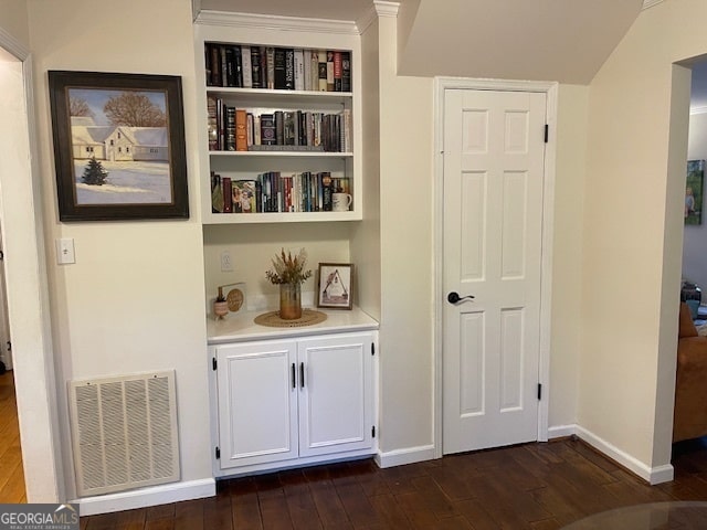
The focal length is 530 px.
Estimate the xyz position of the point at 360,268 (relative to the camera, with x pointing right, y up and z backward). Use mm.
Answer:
(42, -23, -3111)

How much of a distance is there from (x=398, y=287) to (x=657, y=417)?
4.74 ft

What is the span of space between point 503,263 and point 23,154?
2.37 metres

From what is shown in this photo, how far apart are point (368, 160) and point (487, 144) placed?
65 cm

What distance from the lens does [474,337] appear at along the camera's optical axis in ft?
9.74

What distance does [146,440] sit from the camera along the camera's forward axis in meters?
2.50

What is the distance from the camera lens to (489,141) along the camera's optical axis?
9.36ft

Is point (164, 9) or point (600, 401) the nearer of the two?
point (164, 9)

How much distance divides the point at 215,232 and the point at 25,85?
3.98 feet

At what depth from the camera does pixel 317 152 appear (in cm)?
295

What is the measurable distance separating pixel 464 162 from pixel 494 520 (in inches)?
69.3

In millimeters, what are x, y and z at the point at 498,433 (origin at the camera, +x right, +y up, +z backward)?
(842, -977, -3070)

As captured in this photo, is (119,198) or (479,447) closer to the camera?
(119,198)

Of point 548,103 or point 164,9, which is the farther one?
point 548,103

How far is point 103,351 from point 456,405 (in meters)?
1.85

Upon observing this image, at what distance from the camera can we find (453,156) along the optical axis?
2.81m

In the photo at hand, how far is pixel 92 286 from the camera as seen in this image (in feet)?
7.79

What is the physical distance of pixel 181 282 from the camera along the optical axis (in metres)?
2.48

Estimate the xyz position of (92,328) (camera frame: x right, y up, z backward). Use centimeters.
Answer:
(-118, -29, -240)

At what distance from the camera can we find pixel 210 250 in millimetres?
3105

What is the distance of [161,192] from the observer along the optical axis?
2.40 meters
